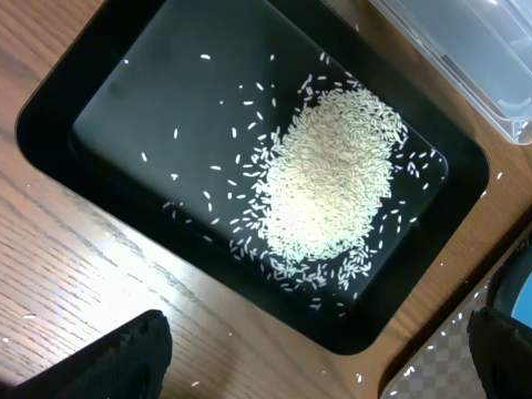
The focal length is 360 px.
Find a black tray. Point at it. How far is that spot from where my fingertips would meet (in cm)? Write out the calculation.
Where the fingertips would meet: pixel (314, 328), depth ≈ 9.5 cm
Black tray: pixel (131, 88), depth ≈ 24.4 cm
Ahead = object depth - fingertip depth = 24.4 - 9.5 = 14.9 cm
Right of the fingertips ≈ -12.6 cm
Down from the fingertips ≈ -11.1 cm
Total distance = sqrt(ahead^2 + right^2 + down^2) = sqrt(14.9^2 + (-12.6)^2 + (-11.1)^2) = 22.4 cm
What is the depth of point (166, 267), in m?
0.269
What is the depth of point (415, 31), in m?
0.278
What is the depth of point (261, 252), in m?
0.279
